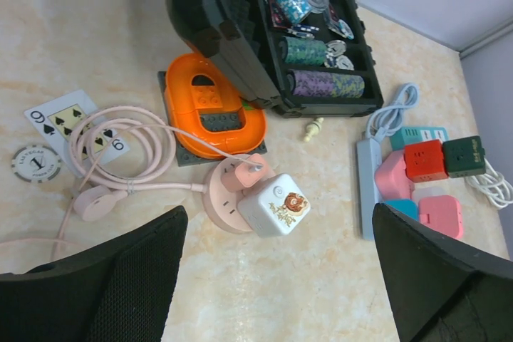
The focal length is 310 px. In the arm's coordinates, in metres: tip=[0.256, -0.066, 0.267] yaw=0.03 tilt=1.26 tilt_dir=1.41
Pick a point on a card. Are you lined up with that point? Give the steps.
Card: at (58, 114)
Spot straight below the gripper: (172, 250)
Error right in the picture: about -0.137 m
Error up in the picture: about 0.137 m
Picture right, in the arm's axes = (cos(yaw), sin(yaw)) = (cos(0.03), sin(0.03)) = (1.000, 0.030)
Picture up, in the arm's axes = (-sin(yaw), cos(yaw)) = (-0.030, 1.000)
Move = error right * picture right + error up * picture up = -0.137 * (1.000, 0.030) + 0.137 * (-0.030, 1.000) = (-0.141, 0.133) m
Goal = tip + move = (0.256, -0.066) + (-0.141, 0.133) = (0.115, 0.067) m
Length of the move = sqrt((-0.141)^2 + 0.133^2) = 0.194 m
Lined up (within 0.02 m)? 0.194 >= 0.02, so no
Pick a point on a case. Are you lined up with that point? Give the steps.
Case: at (295, 78)
Spot straight below the gripper: (172, 250)
Error right in the picture: about 0.124 m
Error up in the picture: about 0.232 m
Picture right, in the arm's axes = (cos(yaw), sin(yaw)) = (cos(0.03), sin(0.03)) = (1.000, 0.030)
Picture up, in the arm's axes = (-sin(yaw), cos(yaw)) = (-0.030, 1.000)
Move = error right * picture right + error up * picture up = 0.124 * (1.000, 0.030) + 0.232 * (-0.030, 1.000) = (0.117, 0.236) m
Goal = tip + move = (0.256, -0.066) + (0.117, 0.236) = (0.373, 0.170) m
Length of the move = sqrt(0.117^2 + 0.236^2) = 0.263 m
Lined up (within 0.02 m)? 0.263 >= 0.02, so no
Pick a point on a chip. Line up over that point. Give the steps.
Chip: at (37, 162)
Spot straight below the gripper: (172, 250)
Error right in the picture: about -0.144 m
Error up in the picture: about 0.079 m
Picture right, in the arm's axes = (cos(yaw), sin(yaw)) = (cos(0.03), sin(0.03)) = (1.000, 0.030)
Picture up, in the arm's axes = (-sin(yaw), cos(yaw)) = (-0.030, 1.000)
Move = error right * picture right + error up * picture up = -0.144 * (1.000, 0.030) + 0.079 * (-0.030, 1.000) = (-0.146, 0.075) m
Goal = tip + move = (0.256, -0.066) + (-0.146, 0.075) = (0.110, 0.009) m
Length of the move = sqrt((-0.146)^2 + 0.075^2) = 0.164 m
Lined up already (within 0.02 m)? 0.164 >= 0.02, so no
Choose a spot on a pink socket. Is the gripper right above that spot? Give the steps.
Pink socket: at (216, 203)
Spot straight below the gripper: (172, 250)
Error right in the picture: about 0.040 m
Error up in the picture: about 0.055 m
Picture right, in the arm's axes = (cos(yaw), sin(yaw)) = (cos(0.03), sin(0.03)) = (1.000, 0.030)
Picture up, in the arm's axes = (-sin(yaw), cos(yaw)) = (-0.030, 1.000)
Move = error right * picture right + error up * picture up = 0.040 * (1.000, 0.030) + 0.055 * (-0.030, 1.000) = (0.038, 0.056) m
Goal = tip + move = (0.256, -0.066) + (0.038, 0.056) = (0.294, -0.010) m
Length of the move = sqrt(0.038^2 + 0.056^2) = 0.068 m
Lined up (within 0.02 m)? 0.068 >= 0.02, so no
